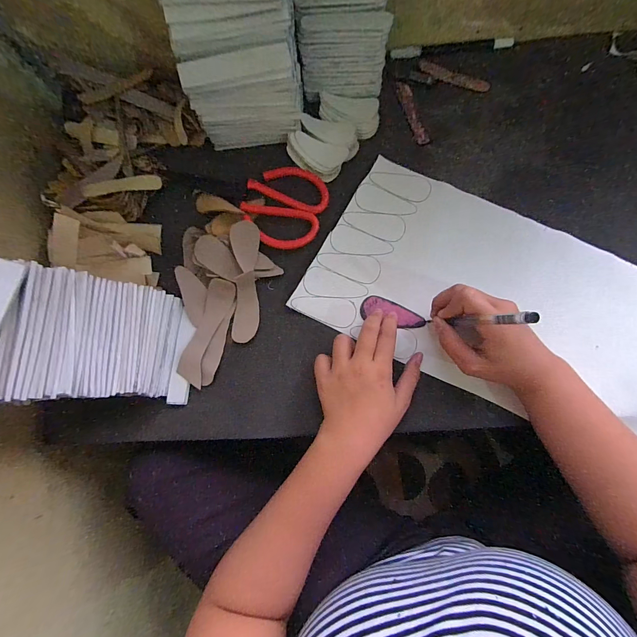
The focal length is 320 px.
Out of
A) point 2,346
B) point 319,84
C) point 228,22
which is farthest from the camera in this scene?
point 319,84

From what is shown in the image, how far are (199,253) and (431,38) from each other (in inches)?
14.70

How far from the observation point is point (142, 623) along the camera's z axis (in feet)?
1.615

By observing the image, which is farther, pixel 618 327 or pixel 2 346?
pixel 618 327

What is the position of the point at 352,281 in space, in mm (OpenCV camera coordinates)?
(40, -41, 365)

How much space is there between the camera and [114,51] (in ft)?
1.304

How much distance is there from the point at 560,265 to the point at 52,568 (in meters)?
0.673

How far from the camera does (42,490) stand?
1.225 feet

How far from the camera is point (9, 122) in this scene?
0.382 metres

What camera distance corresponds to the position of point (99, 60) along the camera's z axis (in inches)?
15.92

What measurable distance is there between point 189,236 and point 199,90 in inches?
5.61

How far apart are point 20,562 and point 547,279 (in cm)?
64.1

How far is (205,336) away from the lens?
1.187 feet

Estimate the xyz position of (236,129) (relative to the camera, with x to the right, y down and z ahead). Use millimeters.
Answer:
(-90, -212, 380)

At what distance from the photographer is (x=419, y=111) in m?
0.395

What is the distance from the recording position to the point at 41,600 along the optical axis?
365 mm

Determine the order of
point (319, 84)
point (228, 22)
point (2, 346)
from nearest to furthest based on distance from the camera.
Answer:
point (2, 346), point (228, 22), point (319, 84)

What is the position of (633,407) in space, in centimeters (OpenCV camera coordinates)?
(32.6, 9.2, 31.2)

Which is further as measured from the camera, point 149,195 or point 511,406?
point 149,195

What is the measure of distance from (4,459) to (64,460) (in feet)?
0.207

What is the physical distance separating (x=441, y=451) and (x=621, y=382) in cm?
24.1

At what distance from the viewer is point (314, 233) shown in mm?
375
